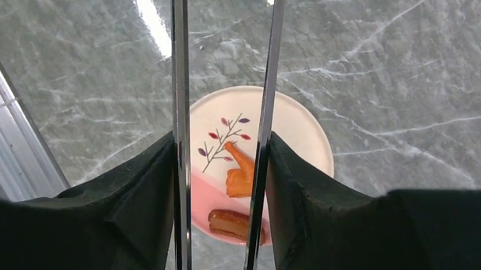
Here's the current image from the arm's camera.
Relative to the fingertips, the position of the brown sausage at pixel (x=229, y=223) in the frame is lower.
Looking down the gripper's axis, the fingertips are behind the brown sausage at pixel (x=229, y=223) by 1.9 in.
